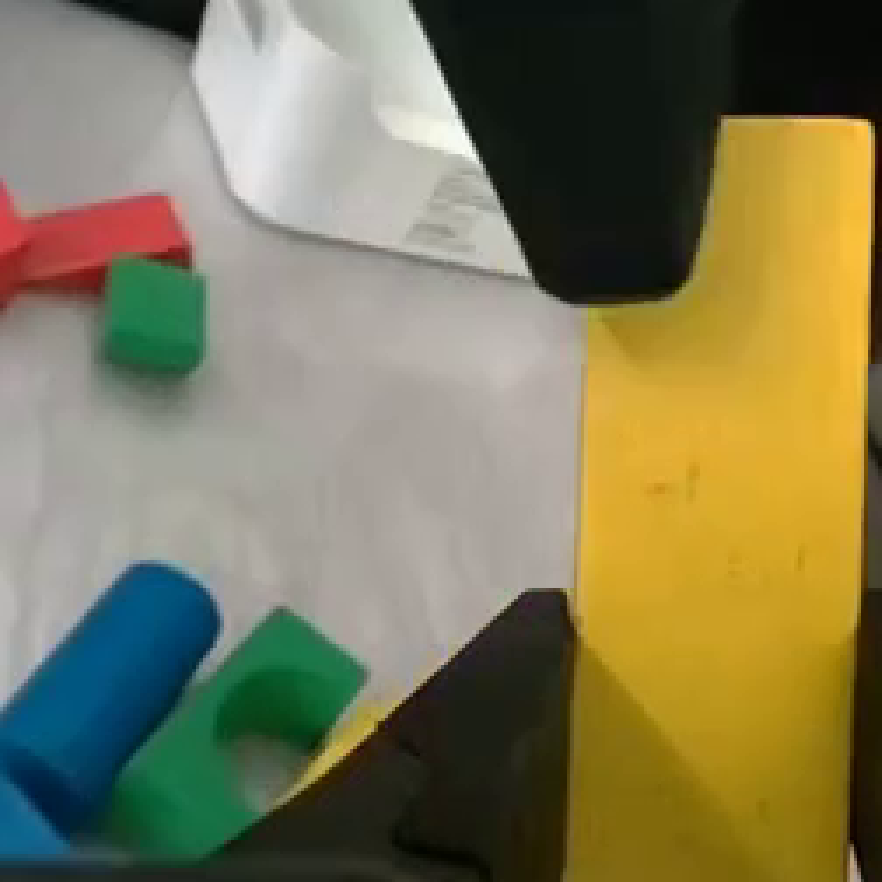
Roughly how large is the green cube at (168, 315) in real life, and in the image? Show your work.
Actual size ≈ 2.9 cm
Edges: (108, 312), (205, 318)
Size in pixels = sqrt((205 - 108)^2 + (318 - 312)^2) = 97 px
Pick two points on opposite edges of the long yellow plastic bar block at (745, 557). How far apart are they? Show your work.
Actual size ≈ 2.4 cm
Edges: (580, 552), (860, 562)
Size in pixels = sqrt((860 - 580)^2 + (562 - 552)^2) = 280 px
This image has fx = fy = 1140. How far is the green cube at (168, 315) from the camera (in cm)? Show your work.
Depth = focal length * actual size / size in pixels = 1140 * 2.9 / 97 = 34.1 cm
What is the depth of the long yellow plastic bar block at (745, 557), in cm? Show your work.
Depth = focal length * actual size / size in pixels = 1140 * 2.4 / 280 = 9.8 cm
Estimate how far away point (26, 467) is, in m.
0.312
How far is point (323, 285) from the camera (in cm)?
44.4
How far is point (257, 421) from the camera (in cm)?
37.1
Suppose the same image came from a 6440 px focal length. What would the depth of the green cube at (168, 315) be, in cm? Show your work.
Depth = focal length * actual size / size in pixels = 6440 * 2.9 / 97 = 192.5 cm
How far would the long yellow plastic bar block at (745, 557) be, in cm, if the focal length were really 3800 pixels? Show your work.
Depth = focal length * actual size / size in pixels = 3800 * 2.4 / 280 = 32.6 cm
